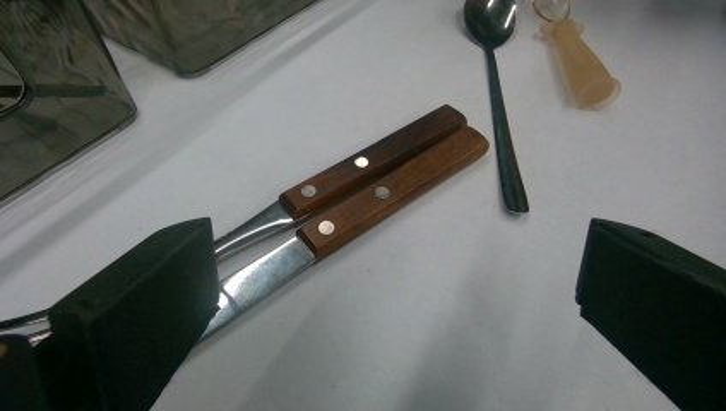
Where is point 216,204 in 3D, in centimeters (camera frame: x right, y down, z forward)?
(-6.0, 0.0, 15.3)

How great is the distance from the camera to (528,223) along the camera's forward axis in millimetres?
158

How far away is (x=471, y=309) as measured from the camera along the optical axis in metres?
0.13

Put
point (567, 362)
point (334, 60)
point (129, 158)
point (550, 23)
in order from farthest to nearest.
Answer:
point (550, 23) → point (334, 60) → point (129, 158) → point (567, 362)

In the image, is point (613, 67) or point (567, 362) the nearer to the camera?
point (567, 362)

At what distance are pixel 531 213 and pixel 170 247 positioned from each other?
143 millimetres

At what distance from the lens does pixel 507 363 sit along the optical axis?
0.12 meters

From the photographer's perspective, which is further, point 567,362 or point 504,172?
point 504,172

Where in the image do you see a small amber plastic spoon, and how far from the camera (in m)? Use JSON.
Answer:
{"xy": [581, 65], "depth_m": 0.208}

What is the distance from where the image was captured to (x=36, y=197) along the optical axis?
0.15m

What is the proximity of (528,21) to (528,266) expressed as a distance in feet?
0.67

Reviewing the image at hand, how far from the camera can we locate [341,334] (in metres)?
0.12

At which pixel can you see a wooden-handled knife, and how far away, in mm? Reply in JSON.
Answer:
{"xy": [394, 184], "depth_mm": 153}

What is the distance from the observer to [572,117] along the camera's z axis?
7.96 inches

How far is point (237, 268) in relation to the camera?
0.444 feet

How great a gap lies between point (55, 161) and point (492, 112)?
0.21 meters

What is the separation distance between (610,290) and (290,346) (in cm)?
9.2

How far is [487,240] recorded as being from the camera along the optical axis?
151 mm

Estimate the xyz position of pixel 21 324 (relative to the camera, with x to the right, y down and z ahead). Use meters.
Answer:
(-0.102, 0.035, 0.110)
